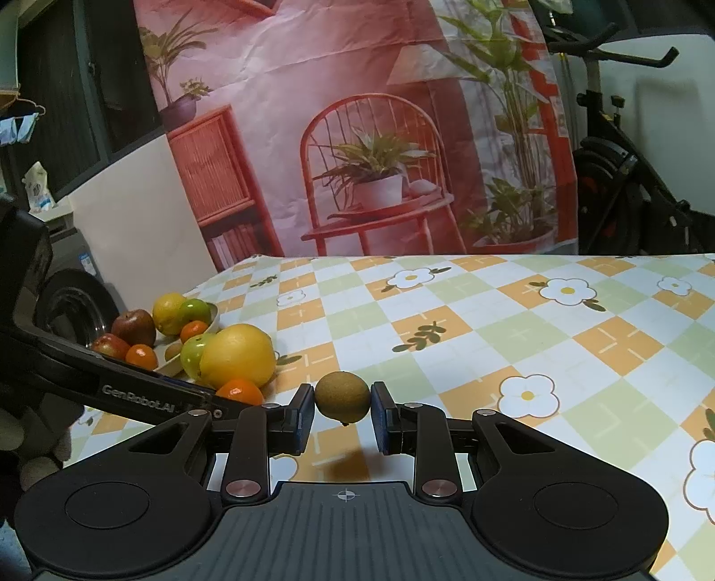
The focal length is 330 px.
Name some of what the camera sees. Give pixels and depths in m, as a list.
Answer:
- printed fabric backdrop [358,133]: 0.821 m
- table [536,340]: 0.214 m

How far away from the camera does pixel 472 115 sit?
81.1 centimetres

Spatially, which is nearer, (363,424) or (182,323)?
(363,424)

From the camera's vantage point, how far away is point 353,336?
0.993ft

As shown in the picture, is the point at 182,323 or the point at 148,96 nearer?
the point at 182,323

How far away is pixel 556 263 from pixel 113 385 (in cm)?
39.2

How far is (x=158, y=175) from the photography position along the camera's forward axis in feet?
3.506

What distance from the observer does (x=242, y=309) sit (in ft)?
1.462

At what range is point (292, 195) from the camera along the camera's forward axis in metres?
0.878

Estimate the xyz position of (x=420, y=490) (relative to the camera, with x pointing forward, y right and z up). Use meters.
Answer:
(0.058, 0.015, -0.035)

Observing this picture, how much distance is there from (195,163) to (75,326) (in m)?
0.867

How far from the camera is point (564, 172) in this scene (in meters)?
0.880

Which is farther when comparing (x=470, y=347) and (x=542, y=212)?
(x=542, y=212)

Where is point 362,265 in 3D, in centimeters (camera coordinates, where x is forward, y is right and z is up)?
(47.5, 2.8, 6.7)

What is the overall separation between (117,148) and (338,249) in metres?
1.152

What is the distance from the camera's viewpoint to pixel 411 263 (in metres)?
0.428

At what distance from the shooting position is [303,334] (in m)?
0.333

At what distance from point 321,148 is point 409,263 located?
574 millimetres
